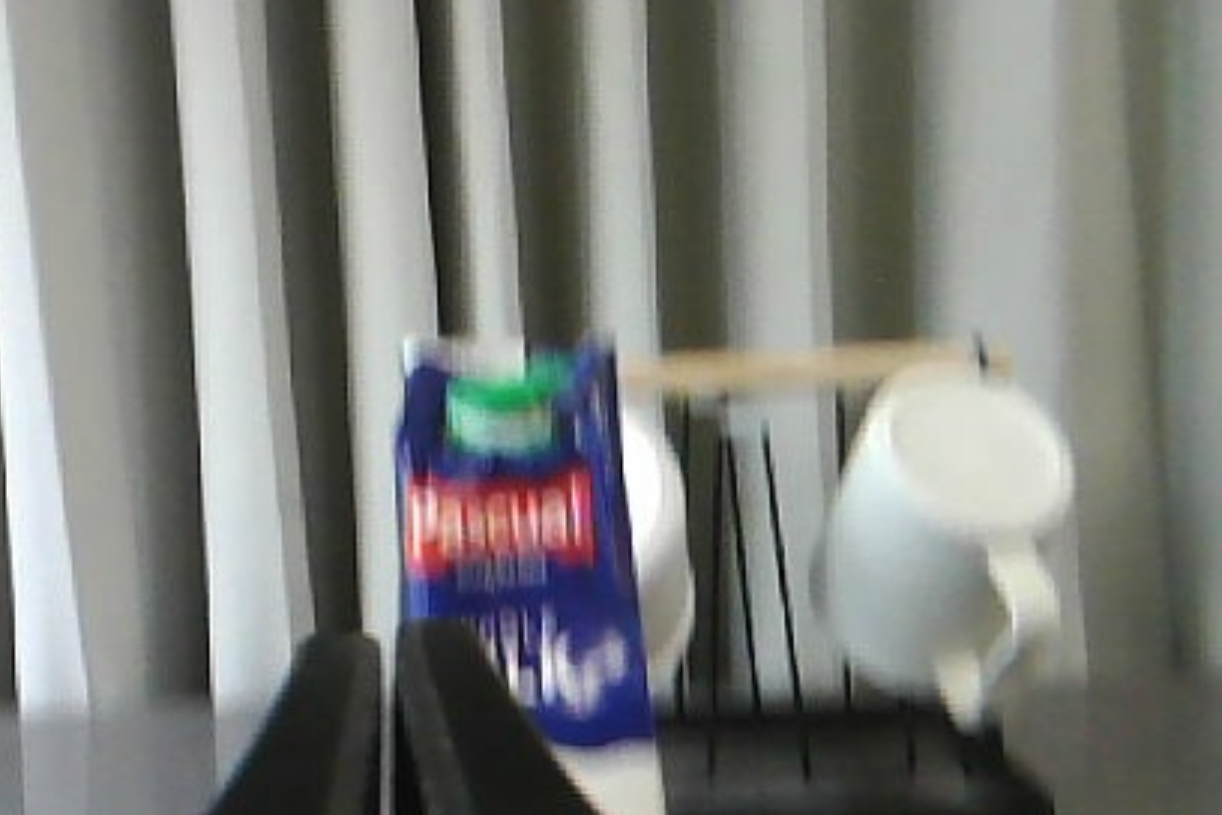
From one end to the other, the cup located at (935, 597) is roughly 5.1 in.
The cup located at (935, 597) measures 3.3 in across.
